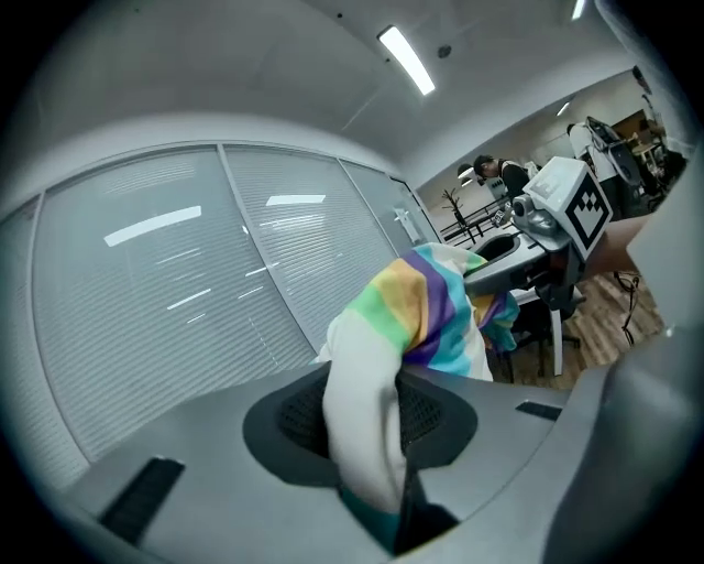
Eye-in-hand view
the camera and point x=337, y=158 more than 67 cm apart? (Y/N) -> Y
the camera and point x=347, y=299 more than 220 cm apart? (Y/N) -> N
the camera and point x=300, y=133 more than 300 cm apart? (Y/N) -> N
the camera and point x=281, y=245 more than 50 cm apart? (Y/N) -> Y
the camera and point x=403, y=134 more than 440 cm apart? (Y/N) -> N
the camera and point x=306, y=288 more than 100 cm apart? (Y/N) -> N
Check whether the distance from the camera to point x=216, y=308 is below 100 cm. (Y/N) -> Y
